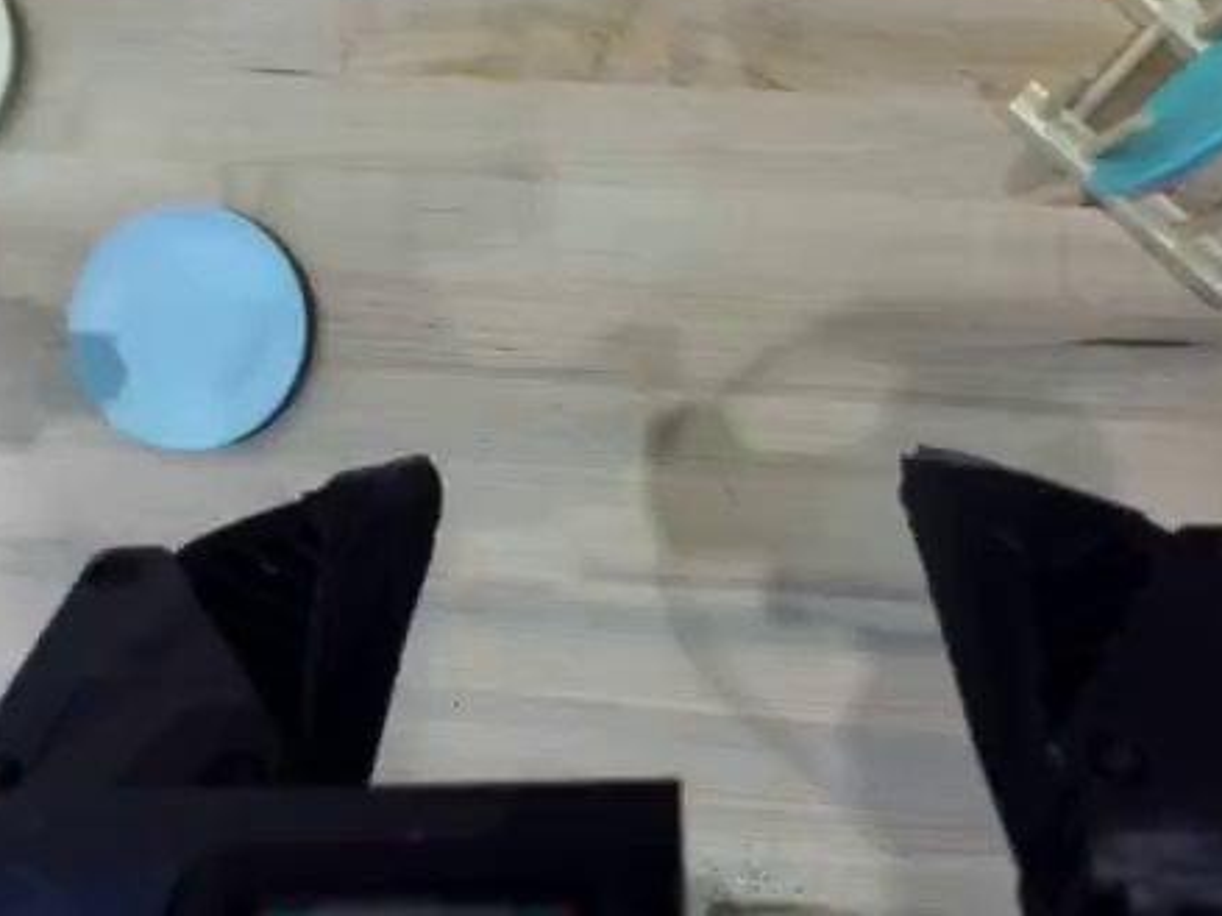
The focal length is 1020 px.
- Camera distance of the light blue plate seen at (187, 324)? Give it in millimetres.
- Its depth is about 475 millimetres.
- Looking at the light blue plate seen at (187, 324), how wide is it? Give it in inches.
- Roughly 4.7 inches.
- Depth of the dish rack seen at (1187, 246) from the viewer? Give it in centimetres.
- Around 43.0 centimetres.
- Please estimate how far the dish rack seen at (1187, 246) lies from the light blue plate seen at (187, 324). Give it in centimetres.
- 44.7 centimetres or so.
